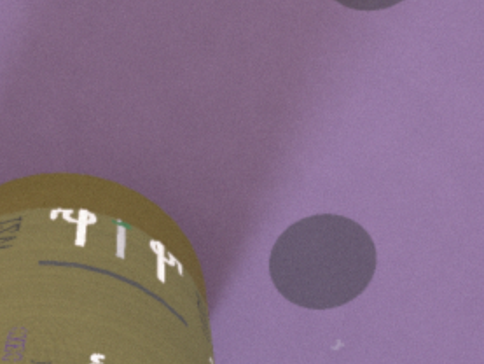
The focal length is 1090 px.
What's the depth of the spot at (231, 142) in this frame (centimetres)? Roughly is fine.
19

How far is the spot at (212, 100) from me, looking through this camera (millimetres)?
186

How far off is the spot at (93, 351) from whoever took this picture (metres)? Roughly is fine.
0.14

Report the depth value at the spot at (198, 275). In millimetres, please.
190

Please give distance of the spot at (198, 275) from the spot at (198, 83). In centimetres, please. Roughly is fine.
3

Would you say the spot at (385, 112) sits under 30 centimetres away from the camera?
Yes.

